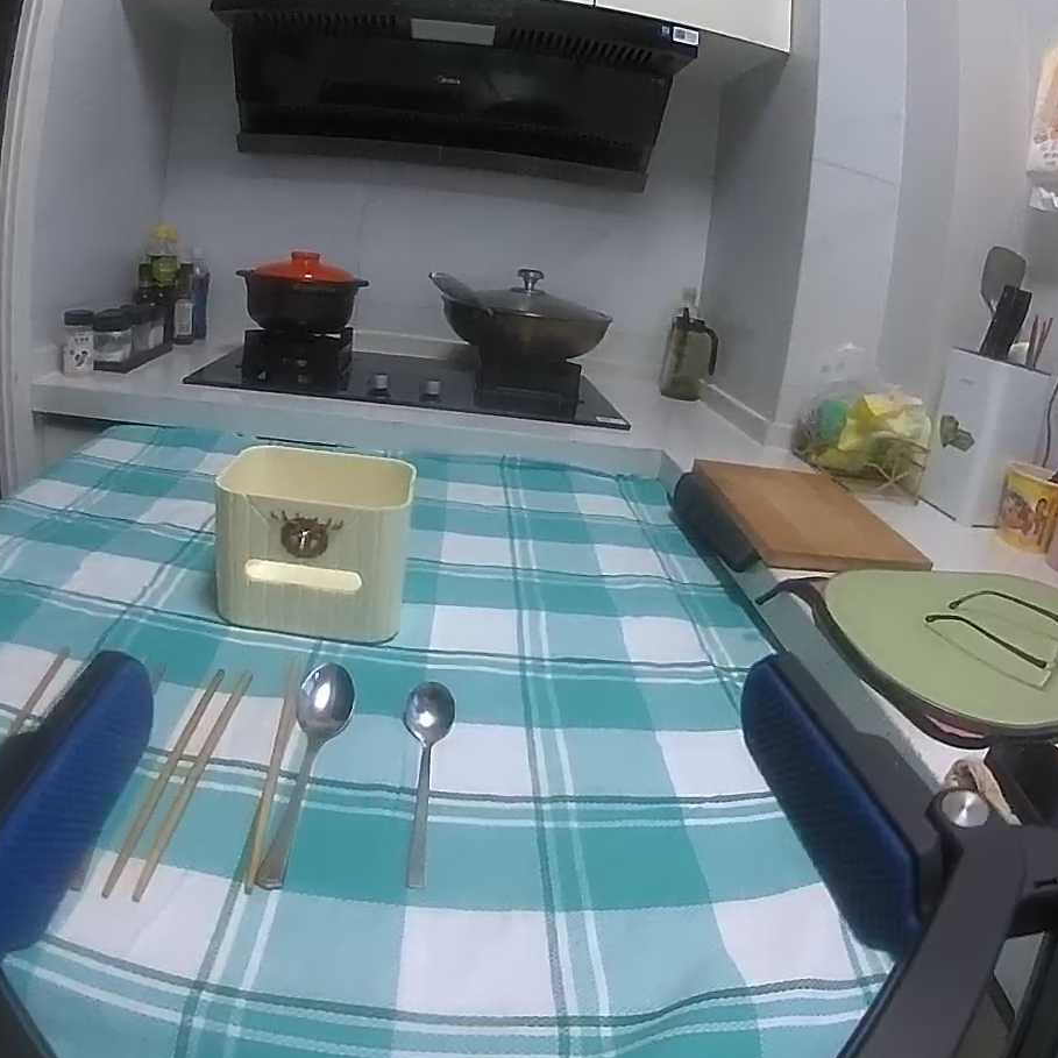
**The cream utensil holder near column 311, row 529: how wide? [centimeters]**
~15.4 centimeters.

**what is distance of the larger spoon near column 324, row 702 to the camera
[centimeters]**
~47.3 centimeters.

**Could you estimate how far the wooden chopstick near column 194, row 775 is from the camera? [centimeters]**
~39.6 centimeters.

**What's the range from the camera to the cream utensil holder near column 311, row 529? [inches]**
~21.6 inches.

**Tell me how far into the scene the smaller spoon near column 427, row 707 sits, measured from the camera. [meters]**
~0.482 meters.

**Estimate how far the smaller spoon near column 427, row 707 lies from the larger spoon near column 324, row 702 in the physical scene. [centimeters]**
~7.3 centimeters.

